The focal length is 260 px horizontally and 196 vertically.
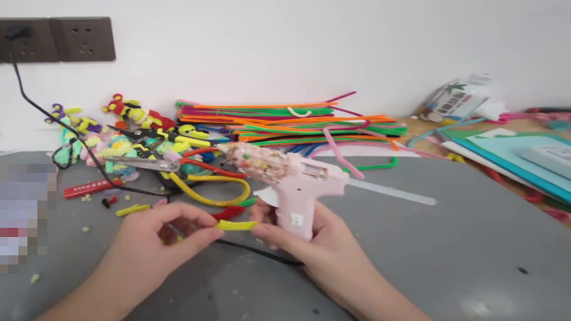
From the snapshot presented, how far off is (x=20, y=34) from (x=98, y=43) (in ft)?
0.34

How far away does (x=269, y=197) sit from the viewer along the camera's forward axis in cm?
28.0

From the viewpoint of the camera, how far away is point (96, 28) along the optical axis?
25.0cm

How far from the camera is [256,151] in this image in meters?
0.25

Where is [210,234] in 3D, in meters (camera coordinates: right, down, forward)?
(-0.066, 0.086, 0.250)

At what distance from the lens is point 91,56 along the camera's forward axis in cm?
27.9

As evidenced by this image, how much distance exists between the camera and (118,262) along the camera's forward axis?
0.21 meters

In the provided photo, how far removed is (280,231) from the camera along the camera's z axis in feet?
0.90

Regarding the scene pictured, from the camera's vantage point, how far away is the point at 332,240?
288mm

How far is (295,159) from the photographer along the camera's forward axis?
26.0cm

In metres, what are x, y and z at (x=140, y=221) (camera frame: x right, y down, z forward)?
(-0.119, 0.074, 0.218)

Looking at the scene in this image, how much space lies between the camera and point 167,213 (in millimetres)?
238

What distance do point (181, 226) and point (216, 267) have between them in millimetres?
62

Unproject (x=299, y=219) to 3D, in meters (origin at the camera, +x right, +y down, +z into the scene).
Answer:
(0.007, 0.066, 0.278)
